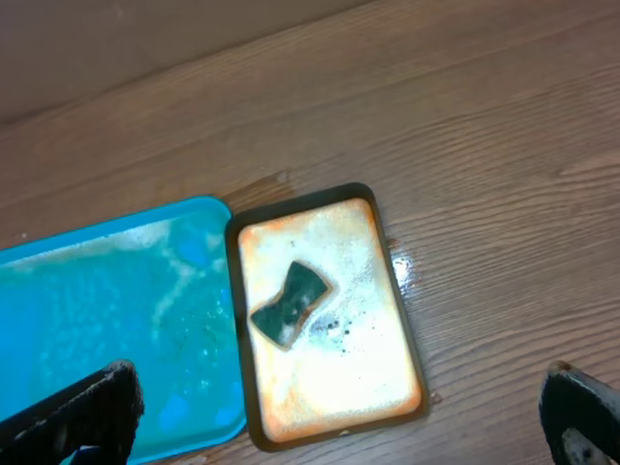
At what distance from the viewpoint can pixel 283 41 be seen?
2.193ft

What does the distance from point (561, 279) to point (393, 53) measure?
392 mm

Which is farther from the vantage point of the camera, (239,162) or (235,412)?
(239,162)

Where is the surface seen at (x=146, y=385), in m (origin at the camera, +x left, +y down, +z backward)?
(0.192, 0.181, -0.508)

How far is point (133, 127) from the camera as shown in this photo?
0.67 meters

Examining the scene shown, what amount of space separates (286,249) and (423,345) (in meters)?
0.20

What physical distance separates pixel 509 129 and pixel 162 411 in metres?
0.55

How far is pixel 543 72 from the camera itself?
0.55 meters

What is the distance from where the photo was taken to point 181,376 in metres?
0.50

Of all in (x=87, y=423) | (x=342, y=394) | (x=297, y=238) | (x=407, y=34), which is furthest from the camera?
(x=407, y=34)

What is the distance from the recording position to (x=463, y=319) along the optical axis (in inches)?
17.96

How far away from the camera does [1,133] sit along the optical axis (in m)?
0.72

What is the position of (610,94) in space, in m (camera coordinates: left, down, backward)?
(-0.392, -0.180, -0.515)

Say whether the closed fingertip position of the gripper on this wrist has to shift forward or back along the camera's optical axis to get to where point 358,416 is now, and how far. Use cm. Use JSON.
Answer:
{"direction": "forward", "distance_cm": 34.4}

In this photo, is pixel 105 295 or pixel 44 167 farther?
pixel 44 167

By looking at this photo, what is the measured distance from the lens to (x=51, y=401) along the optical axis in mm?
79

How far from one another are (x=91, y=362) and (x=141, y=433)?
11.2 centimetres

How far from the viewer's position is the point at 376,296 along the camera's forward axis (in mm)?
479

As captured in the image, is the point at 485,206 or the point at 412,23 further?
the point at 412,23

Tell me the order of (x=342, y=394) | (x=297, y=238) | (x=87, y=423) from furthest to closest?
(x=297, y=238) → (x=342, y=394) → (x=87, y=423)

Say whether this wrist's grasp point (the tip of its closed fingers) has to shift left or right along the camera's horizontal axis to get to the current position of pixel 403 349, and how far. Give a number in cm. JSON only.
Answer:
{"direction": "right", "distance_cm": 9.6}

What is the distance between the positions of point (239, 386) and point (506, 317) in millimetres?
310

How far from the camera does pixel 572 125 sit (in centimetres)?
51.1

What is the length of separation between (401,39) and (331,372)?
1.599 ft

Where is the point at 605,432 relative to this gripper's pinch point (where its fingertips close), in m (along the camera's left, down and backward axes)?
(-0.047, 0.002, 0.023)

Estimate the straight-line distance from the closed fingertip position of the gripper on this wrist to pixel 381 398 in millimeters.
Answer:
378

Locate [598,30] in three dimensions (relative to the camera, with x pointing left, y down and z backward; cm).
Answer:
(-40.5, -28.4, -55.4)
